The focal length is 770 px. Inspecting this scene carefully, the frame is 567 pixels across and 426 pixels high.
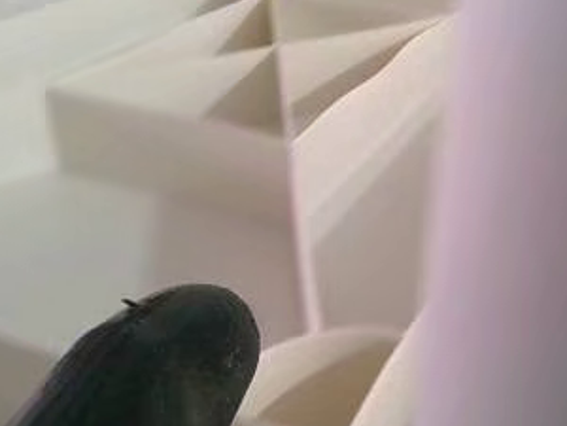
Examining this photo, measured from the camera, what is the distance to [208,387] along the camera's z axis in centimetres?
8.4

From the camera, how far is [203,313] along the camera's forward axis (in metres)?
0.089

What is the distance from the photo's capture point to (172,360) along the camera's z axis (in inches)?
3.12

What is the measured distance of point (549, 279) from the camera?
0.061 metres
